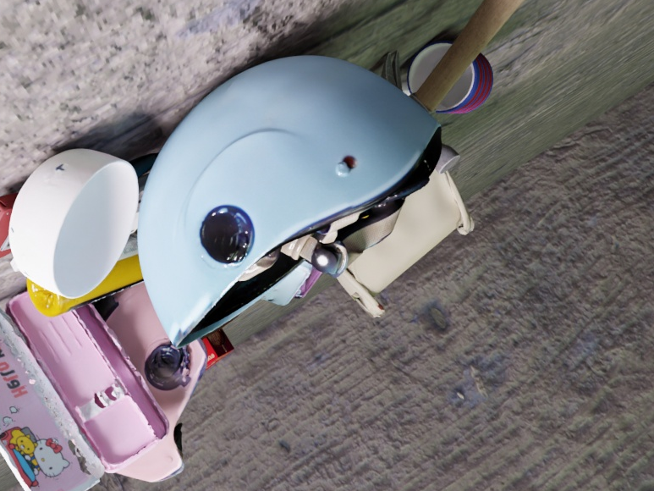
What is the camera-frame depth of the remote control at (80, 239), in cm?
70.9
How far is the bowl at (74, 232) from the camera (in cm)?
54.7
